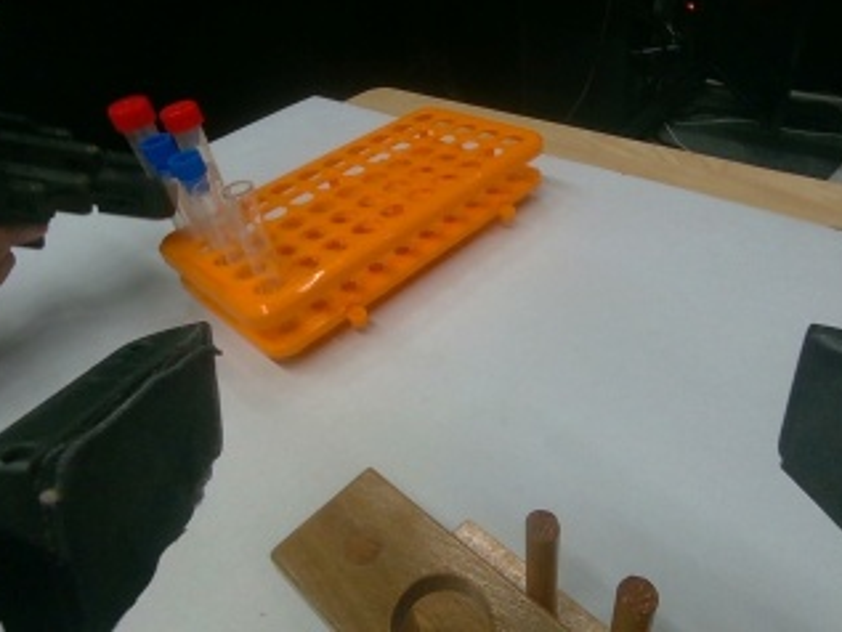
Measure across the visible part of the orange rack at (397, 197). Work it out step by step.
Physical size ≈ 24.0 cm
Edges: (210, 306), (541, 141)
Apparent size = √((541 − 210)² + (306 − 141)²) = 370 px
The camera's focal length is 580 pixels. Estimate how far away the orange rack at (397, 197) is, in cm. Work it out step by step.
Depth = focal length × physical size ÷ apparent size = 580 × 24.0 ÷ 370 = 37.6 cm
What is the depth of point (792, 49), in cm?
140.4
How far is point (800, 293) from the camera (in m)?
0.317
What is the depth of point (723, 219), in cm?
38.0
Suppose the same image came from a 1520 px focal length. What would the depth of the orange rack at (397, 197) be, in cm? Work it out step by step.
Depth = focal length × physical size ÷ apparent size = 1520 × 24.0 ÷ 370 = 98.6 cm
